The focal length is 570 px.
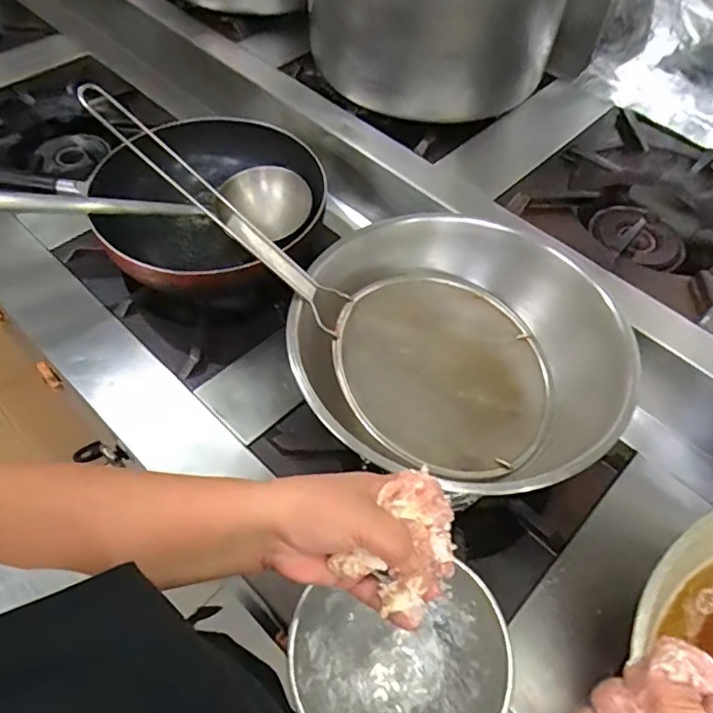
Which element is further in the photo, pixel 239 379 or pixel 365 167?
pixel 365 167

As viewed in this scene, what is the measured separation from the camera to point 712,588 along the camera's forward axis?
1.581 ft

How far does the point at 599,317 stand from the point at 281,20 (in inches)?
27.05

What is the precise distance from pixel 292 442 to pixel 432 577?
25.5 centimetres

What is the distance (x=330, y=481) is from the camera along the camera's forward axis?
37.6 cm

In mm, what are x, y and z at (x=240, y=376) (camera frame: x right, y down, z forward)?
(-132, 22, 650)

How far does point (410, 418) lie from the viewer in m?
0.590

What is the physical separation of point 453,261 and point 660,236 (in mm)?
320

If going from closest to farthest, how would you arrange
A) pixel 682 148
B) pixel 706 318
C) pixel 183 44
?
pixel 706 318 → pixel 682 148 → pixel 183 44

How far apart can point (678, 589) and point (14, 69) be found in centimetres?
124.5

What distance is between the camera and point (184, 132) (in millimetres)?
769

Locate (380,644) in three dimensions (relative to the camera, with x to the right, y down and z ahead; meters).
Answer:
(0.021, 0.254, 0.503)

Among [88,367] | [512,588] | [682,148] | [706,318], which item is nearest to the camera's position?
[512,588]

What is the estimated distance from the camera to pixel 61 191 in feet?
2.181

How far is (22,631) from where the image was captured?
0.206 meters

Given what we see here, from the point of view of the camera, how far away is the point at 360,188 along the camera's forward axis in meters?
0.868

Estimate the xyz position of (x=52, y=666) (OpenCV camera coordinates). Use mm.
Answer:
(-108, 110, 201)

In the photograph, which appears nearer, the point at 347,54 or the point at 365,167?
the point at 347,54

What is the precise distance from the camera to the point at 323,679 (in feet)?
1.539

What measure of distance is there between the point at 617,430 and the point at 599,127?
0.501m

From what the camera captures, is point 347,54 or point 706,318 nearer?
point 706,318

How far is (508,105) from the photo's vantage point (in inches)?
30.76

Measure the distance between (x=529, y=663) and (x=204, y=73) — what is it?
3.251ft
